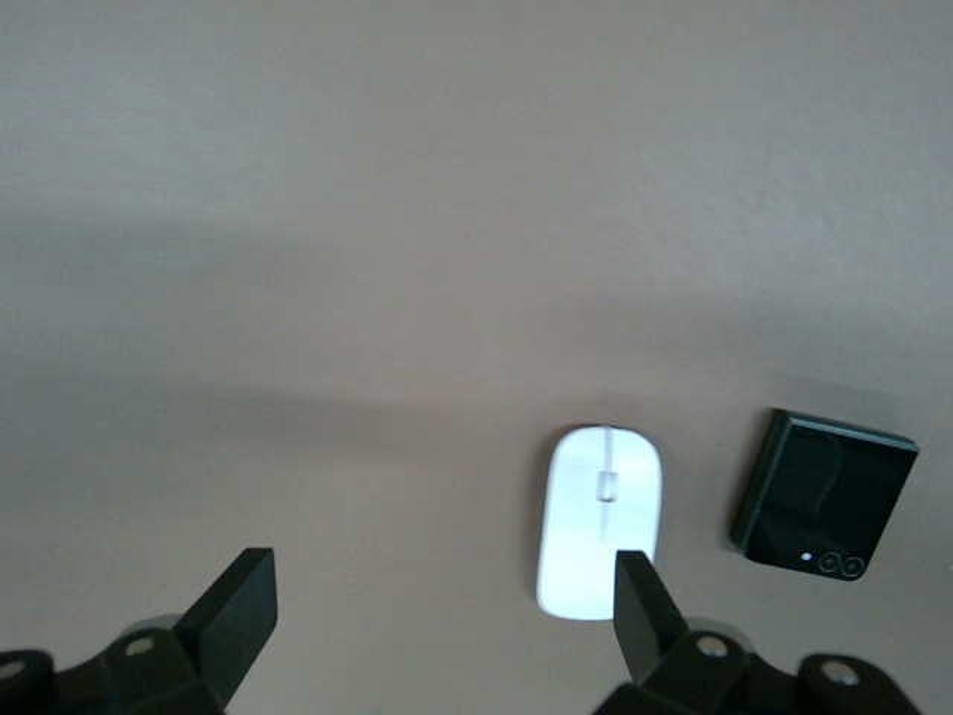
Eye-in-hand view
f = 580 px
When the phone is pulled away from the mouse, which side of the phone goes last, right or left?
left
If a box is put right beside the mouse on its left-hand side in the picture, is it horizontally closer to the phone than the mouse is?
no
